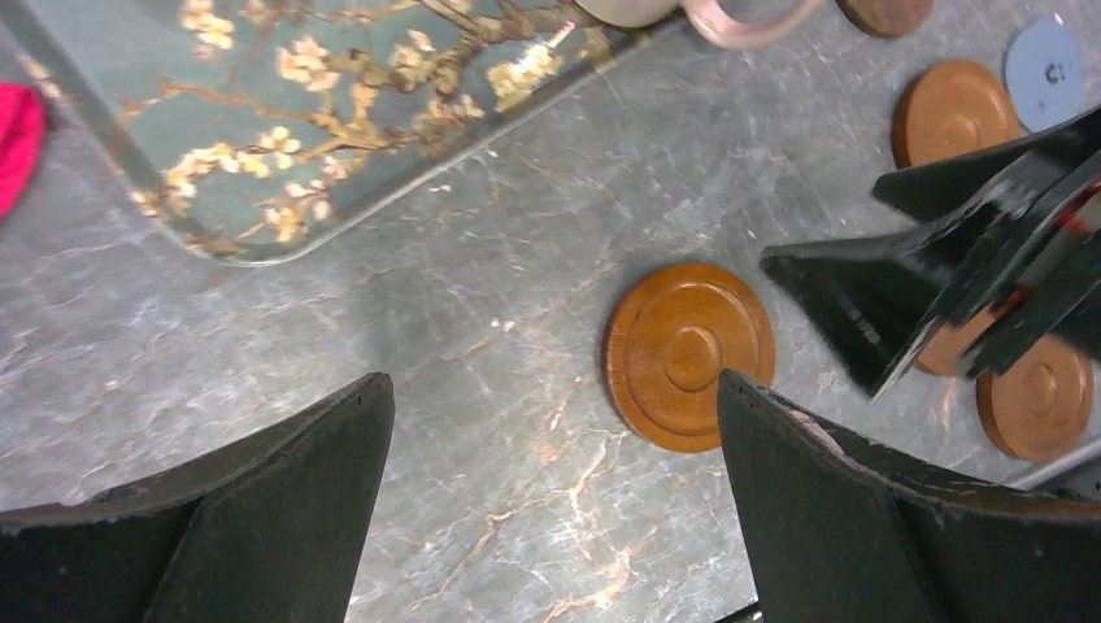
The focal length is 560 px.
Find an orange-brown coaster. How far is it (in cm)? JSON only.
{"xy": [690, 330], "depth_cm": 32.5}
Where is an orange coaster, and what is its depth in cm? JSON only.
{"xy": [1038, 399], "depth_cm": 41.5}
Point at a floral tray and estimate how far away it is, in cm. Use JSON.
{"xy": [277, 110], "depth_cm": 26.1}
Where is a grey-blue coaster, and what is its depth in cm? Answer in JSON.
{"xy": [1045, 85], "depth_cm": 42.4}
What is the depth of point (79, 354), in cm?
24.3
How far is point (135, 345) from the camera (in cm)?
24.9
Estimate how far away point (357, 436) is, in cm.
12.1
